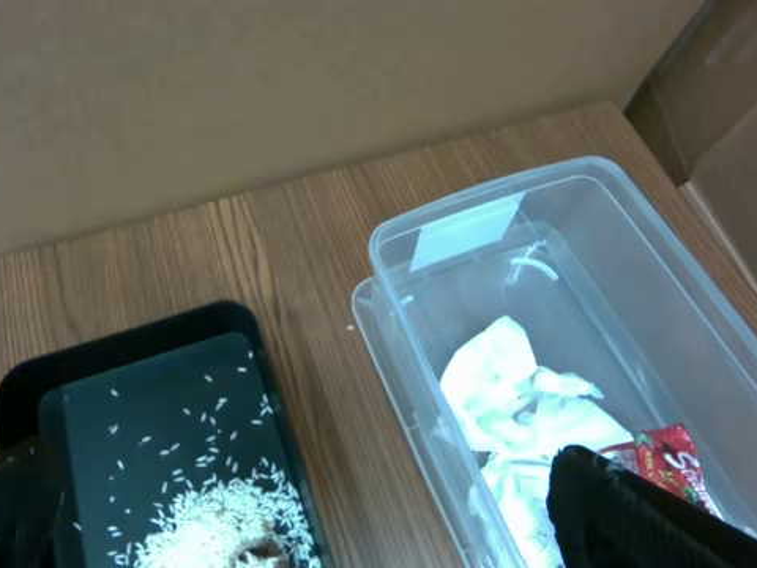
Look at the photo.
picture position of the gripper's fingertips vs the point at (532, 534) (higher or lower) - Higher.
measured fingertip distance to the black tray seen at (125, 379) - 335 millimetres.
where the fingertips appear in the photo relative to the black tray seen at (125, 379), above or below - Below.
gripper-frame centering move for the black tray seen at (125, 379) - 142 millimetres to the left / 167 millimetres down.
